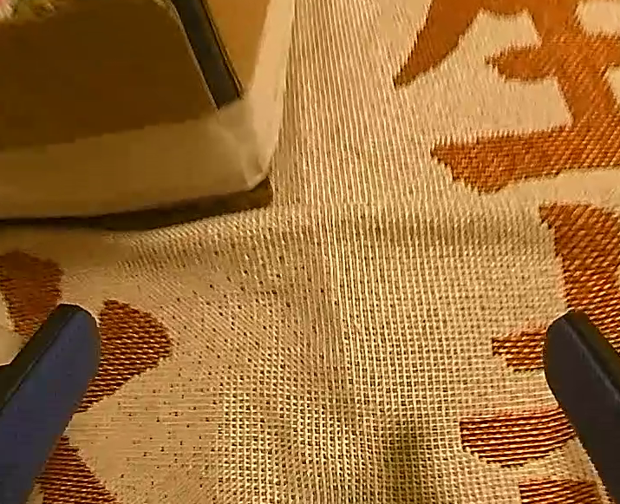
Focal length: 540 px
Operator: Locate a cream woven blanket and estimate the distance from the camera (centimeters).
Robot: (368, 267), 17.5 centimetres
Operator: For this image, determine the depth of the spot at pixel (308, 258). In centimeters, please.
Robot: 17.9 centimetres from the camera.
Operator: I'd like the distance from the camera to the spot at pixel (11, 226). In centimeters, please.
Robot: That's 20.4 centimetres.
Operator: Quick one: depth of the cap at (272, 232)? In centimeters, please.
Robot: I can't find the cap in this picture.
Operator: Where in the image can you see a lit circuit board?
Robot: This photo doesn't show any lit circuit board.
